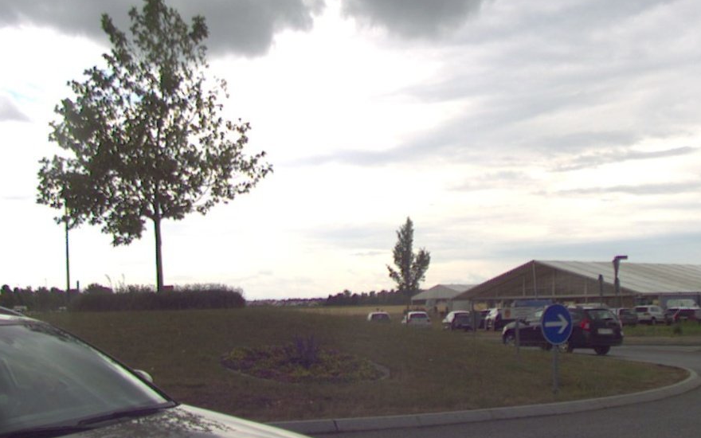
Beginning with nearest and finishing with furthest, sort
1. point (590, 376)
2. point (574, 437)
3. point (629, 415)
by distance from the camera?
point (574, 437) < point (629, 415) < point (590, 376)

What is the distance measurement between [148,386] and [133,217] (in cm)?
1538

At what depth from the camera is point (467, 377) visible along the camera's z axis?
40.5 feet

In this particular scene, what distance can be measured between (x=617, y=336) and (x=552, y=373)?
36.7 feet

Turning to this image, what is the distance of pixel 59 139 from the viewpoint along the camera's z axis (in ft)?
65.6

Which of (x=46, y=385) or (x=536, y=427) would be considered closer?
(x=46, y=385)

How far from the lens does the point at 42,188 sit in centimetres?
1832

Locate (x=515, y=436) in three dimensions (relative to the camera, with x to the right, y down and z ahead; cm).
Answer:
(172, 221, 828)

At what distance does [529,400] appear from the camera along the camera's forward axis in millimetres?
10912

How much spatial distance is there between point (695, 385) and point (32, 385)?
11966mm

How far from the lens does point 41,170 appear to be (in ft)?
60.4

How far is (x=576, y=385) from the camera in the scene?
12712mm

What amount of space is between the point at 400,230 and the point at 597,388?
88.5ft

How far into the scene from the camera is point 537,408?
9.60m

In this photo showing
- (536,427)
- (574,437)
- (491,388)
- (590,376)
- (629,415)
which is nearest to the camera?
(574,437)

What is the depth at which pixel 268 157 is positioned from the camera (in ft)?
62.4

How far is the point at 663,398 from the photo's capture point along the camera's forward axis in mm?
11450

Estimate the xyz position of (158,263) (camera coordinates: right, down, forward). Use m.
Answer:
(-4.82, 1.07, 19.59)

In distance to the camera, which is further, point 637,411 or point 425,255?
point 425,255

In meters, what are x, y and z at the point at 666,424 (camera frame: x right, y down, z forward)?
(3.60, 2.29, 9.20)

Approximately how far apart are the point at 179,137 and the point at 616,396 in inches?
424

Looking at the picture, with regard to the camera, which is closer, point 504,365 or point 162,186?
point 504,365

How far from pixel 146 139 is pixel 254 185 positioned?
290 cm
